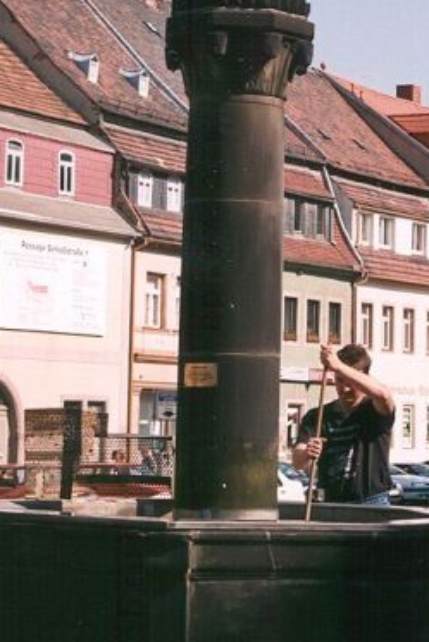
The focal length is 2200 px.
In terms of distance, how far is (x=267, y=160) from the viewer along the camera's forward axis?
8.74 meters

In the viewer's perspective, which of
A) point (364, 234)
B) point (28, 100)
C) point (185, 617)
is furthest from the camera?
point (364, 234)

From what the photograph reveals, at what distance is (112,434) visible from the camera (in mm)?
41144

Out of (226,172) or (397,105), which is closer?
(226,172)

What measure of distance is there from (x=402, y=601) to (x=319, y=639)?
355 mm

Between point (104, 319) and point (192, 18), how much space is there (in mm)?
39080

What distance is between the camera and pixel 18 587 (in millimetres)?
7881

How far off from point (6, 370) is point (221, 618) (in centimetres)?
3394

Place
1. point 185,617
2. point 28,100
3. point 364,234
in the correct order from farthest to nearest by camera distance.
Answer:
point 364,234 > point 28,100 > point 185,617

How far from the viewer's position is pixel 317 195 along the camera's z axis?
5706 centimetres

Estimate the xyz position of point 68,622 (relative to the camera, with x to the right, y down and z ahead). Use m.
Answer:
(-0.51, 1.05, 7.74)

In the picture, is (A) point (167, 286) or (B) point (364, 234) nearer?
(A) point (167, 286)

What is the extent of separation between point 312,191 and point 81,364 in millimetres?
12653

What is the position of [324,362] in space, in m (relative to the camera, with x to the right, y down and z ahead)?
(0.46, 0.17, 9.12)

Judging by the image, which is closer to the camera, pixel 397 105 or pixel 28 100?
pixel 28 100

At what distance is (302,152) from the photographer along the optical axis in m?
56.8

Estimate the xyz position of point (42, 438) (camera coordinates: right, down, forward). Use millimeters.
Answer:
(-3323, 2256, 42564)

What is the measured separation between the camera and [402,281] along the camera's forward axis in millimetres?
61521

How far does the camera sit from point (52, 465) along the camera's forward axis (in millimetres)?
37629

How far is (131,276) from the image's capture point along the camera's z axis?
48.2m

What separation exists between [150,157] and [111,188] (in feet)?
7.19

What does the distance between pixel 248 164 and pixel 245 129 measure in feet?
0.49

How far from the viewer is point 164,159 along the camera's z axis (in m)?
50.0
